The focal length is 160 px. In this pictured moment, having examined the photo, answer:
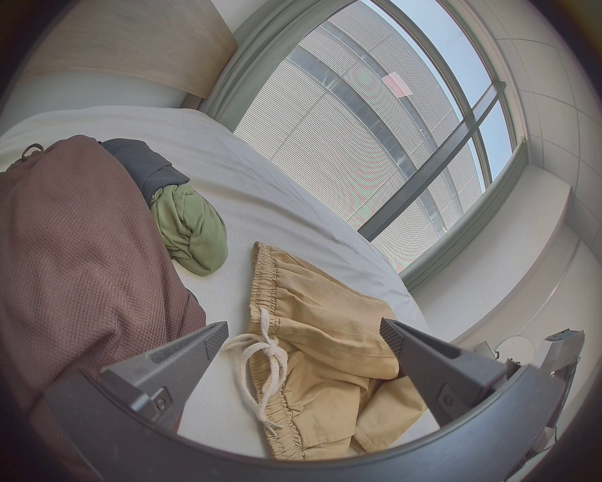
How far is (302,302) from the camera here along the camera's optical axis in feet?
0.583

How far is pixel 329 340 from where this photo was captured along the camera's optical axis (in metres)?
0.153

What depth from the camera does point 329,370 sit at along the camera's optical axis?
0.164 m

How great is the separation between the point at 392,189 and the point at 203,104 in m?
1.566

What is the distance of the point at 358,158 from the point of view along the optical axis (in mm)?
1139

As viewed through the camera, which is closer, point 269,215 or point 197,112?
point 269,215

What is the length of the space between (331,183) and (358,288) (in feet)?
3.237

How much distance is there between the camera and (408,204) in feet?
4.051

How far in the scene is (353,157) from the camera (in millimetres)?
1129

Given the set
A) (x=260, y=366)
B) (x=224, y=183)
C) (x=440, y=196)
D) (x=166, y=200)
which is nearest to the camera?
(x=260, y=366)

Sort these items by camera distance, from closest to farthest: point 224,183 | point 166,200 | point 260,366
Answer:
point 260,366 < point 166,200 < point 224,183

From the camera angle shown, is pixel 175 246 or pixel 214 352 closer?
pixel 214 352

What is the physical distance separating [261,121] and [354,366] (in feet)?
4.379

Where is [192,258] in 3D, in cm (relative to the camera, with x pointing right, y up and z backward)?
(-12.8, -2.1, -17.2)

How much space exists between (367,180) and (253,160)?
0.957 m

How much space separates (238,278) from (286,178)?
30.14 inches

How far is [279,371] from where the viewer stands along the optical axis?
0.433 ft

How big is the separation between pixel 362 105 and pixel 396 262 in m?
1.601

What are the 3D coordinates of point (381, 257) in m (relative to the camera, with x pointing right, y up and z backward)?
(0.691, -0.136, -1.295)

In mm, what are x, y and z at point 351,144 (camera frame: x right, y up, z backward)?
(384, 722, -1079)

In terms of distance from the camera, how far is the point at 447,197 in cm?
135.8

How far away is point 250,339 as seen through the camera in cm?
14.0

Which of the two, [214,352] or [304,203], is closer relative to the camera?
[214,352]
